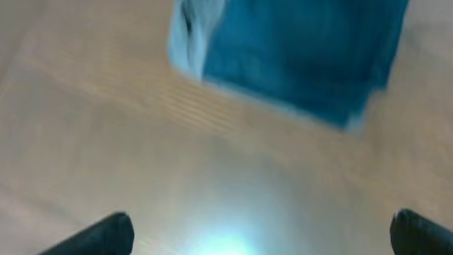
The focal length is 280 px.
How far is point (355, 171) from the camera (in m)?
0.395
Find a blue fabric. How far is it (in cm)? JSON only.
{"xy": [303, 47], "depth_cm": 36.3}
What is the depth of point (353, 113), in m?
0.384
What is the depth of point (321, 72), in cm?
37.2
